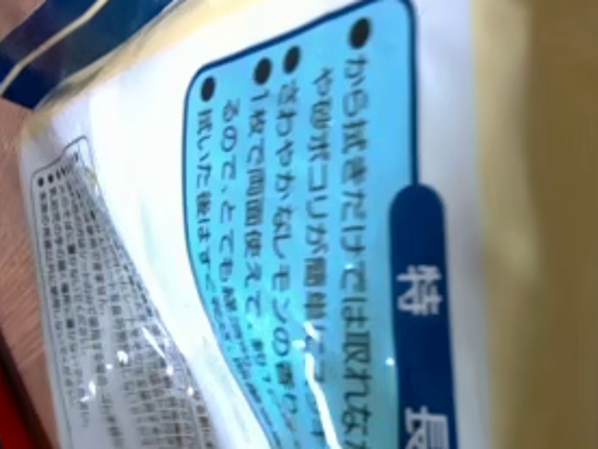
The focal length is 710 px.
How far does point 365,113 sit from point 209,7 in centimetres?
4.1

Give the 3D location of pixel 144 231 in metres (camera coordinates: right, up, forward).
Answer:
(-0.024, -0.001, 0.116)

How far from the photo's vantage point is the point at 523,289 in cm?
5.9

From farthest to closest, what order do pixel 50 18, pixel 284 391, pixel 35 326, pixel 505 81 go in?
pixel 35 326 → pixel 50 18 → pixel 284 391 → pixel 505 81

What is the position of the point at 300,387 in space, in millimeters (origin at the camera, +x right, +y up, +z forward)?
(0, -18, 78)

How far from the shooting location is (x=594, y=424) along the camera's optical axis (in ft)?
0.197

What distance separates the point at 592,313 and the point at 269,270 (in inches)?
1.45

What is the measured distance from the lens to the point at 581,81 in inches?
2.37

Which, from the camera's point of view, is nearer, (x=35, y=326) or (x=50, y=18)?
(x=50, y=18)

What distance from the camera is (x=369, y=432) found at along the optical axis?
70mm

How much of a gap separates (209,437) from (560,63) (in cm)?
7.6

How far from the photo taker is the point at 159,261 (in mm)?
113

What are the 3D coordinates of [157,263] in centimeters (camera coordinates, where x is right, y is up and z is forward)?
(-2.2, -0.6, 11.5)

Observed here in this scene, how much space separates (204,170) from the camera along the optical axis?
9.5 centimetres

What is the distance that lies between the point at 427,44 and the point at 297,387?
0.129 ft

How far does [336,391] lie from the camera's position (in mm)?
73

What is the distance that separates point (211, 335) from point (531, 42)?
0.062 m

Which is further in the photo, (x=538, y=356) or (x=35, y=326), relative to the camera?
(x=35, y=326)

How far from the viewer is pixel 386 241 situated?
0.067 m

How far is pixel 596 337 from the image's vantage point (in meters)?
0.060

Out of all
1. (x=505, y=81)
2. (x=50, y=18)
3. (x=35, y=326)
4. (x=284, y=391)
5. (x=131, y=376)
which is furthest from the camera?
(x=35, y=326)

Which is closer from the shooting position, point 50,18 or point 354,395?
point 354,395
